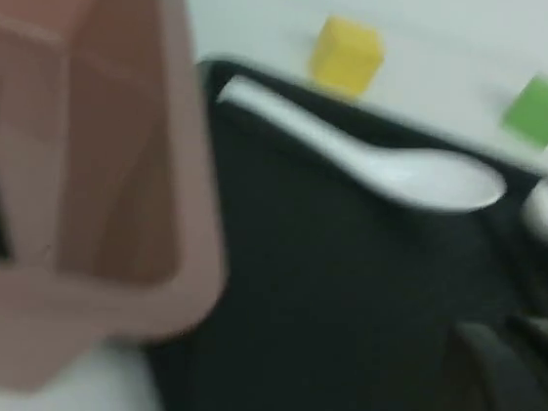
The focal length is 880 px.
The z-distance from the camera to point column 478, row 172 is 54 cm.
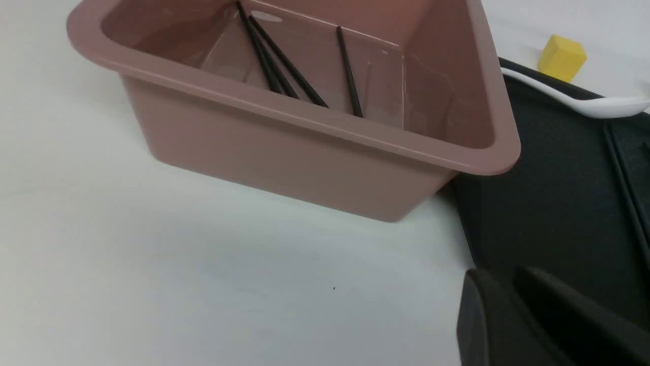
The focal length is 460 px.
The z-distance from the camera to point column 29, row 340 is 19 cm.
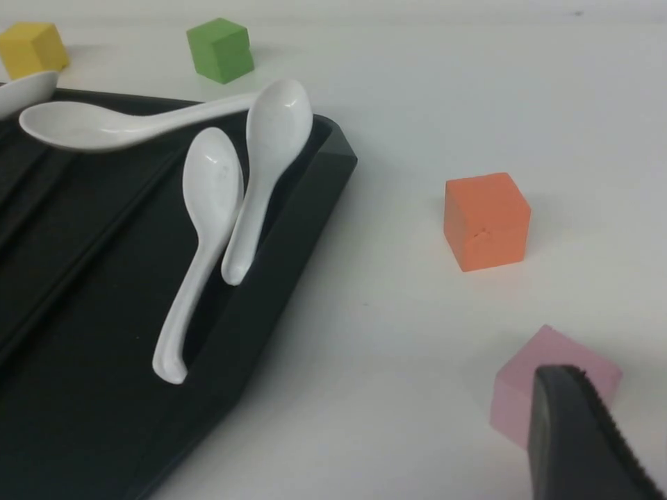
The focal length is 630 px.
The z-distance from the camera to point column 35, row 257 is 36 cm.
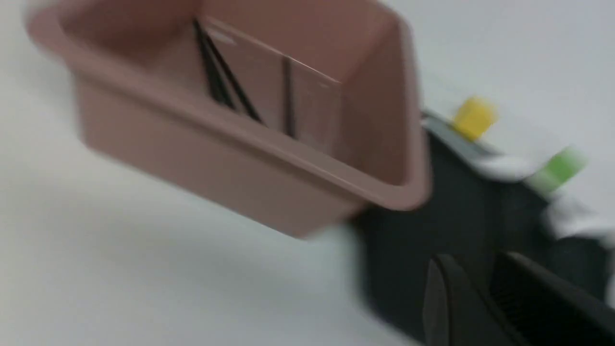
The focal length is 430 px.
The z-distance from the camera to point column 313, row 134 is 39 cm.
